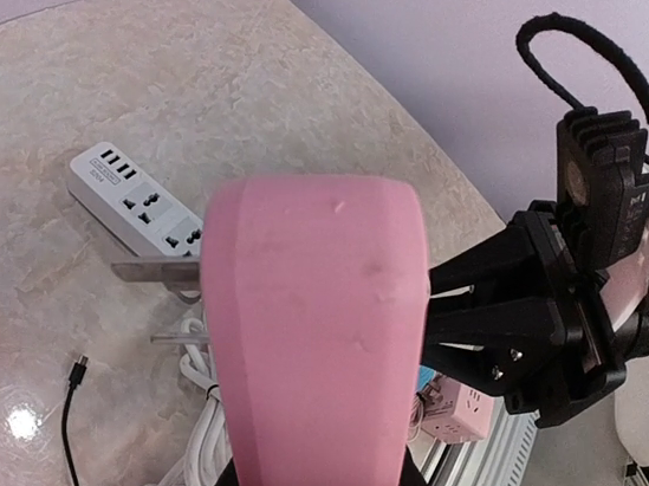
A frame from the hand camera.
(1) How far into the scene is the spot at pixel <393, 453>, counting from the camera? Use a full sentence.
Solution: Seen from the camera, the spot at pixel <393, 453> lies at a depth of 6.6 centimeters.
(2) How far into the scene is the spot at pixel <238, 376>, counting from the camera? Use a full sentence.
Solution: Seen from the camera, the spot at pixel <238, 376> lies at a depth of 5.8 centimeters.
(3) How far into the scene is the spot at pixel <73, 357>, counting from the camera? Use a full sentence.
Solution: Seen from the camera, the spot at pixel <73, 357> lies at a depth of 26.9 centimeters.
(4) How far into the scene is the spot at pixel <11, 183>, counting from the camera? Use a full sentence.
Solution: Seen from the camera, the spot at pixel <11, 183> lies at a depth of 29.2 centimeters.
